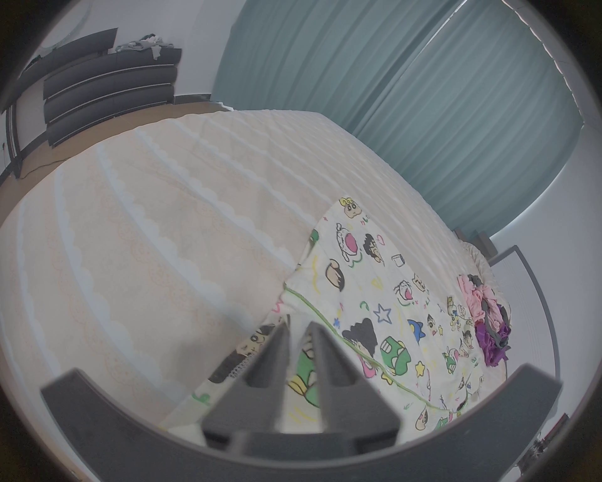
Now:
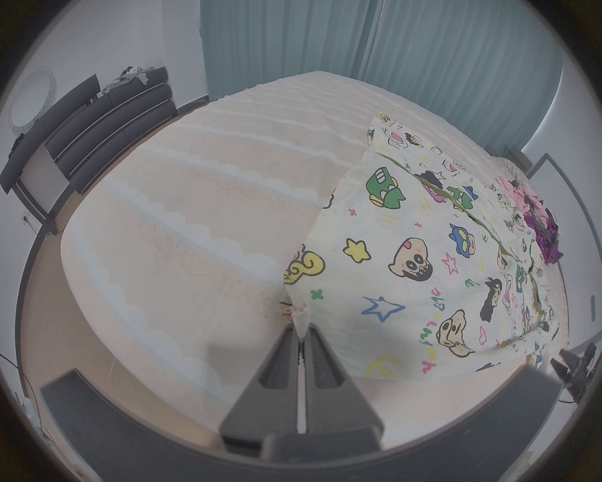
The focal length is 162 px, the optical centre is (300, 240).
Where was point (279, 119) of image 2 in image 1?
[197, 184]
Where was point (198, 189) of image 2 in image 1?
[56, 301]
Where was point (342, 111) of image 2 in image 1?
[298, 183]
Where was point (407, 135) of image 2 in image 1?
[368, 237]
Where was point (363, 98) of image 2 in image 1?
[342, 162]
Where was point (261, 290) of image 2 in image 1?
moved
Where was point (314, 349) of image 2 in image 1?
on the gripper
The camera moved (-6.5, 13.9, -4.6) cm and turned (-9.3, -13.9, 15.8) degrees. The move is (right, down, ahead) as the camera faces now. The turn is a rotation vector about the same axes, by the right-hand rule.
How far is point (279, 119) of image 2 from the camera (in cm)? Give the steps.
Match in image 1: (197, 184)
Lens distortion: too large to triangulate
Estimated depth ≈ 23.5 cm
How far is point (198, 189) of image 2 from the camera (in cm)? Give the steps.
Match in image 1: (56, 301)
Lens distortion: too large to triangulate
Estimated depth ≈ 13.7 cm
